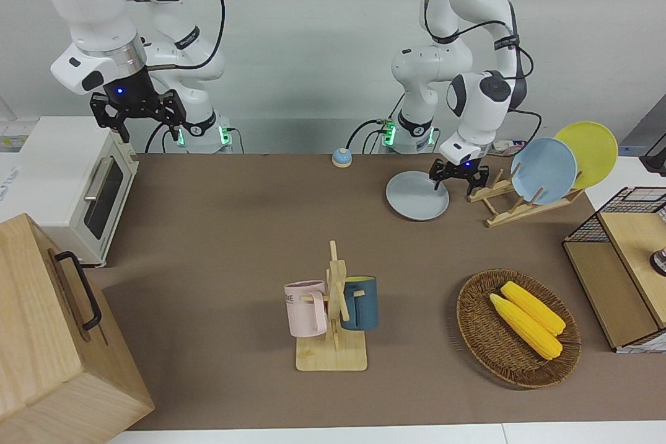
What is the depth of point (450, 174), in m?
1.055
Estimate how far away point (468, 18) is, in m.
0.917
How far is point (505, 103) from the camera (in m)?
0.844
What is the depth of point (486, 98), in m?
0.842
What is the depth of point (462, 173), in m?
1.050
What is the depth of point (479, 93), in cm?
85.5
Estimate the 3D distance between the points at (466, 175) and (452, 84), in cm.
24.8
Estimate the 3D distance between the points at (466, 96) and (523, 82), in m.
0.151
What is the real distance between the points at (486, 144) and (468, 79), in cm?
16.3
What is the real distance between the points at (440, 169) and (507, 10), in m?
0.398
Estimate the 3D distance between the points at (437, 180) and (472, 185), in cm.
9.8
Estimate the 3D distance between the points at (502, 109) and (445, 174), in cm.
26.1
